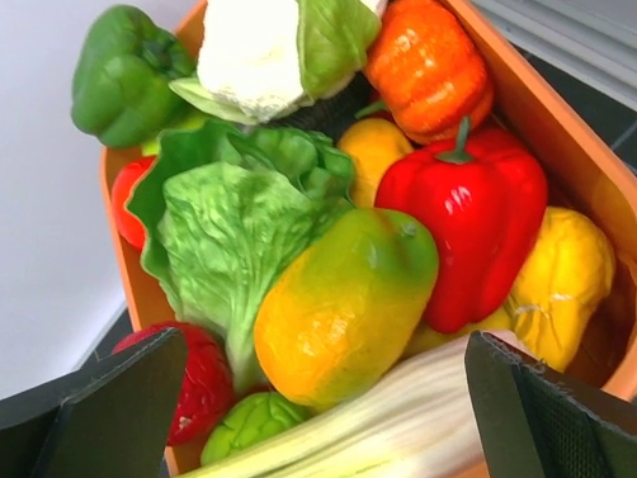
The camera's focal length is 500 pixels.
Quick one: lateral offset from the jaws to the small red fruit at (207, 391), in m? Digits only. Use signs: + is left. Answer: 0.061
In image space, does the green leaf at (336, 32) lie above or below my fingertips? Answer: above
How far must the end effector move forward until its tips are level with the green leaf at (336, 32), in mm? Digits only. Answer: 144
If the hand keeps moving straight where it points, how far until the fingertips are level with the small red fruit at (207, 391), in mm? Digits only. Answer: 40
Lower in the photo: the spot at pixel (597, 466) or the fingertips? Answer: the spot at pixel (597, 466)
